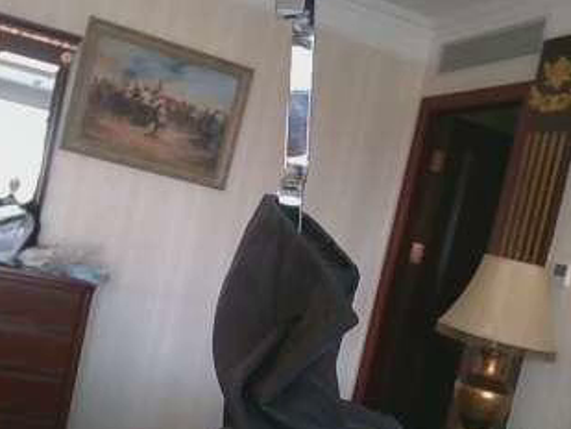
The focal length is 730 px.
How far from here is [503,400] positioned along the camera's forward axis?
2.645m

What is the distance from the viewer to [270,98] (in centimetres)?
368.0

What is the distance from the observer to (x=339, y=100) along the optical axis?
382.9cm

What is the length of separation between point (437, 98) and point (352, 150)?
1.644ft

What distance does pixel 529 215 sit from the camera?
118.55 inches

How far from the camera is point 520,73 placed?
10.795 ft

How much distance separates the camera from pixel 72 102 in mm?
3281

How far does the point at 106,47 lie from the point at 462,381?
2115 millimetres

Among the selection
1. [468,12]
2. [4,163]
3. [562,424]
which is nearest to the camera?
[562,424]

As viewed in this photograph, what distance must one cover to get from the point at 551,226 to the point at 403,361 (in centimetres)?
124.7

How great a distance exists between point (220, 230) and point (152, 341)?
25.22 inches

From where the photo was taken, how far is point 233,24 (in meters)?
3.589

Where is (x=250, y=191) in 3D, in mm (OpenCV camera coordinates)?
(-175, -111, 3659)

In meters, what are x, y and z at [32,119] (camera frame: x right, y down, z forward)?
(-1.111, -0.416, 3.190)

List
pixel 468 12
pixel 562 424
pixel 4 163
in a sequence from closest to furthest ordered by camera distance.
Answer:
pixel 562 424 → pixel 4 163 → pixel 468 12

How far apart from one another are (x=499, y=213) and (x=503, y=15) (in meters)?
0.958

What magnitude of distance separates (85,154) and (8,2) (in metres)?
0.719

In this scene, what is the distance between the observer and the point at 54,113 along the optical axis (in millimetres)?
3227

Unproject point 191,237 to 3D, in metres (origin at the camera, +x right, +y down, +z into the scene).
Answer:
(-0.460, 0.116, 3.556)

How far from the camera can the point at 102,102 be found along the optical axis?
333.7 cm

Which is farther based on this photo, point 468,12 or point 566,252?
point 468,12

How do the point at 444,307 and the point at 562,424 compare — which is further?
the point at 444,307

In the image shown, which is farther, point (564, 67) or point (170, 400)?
point (170, 400)
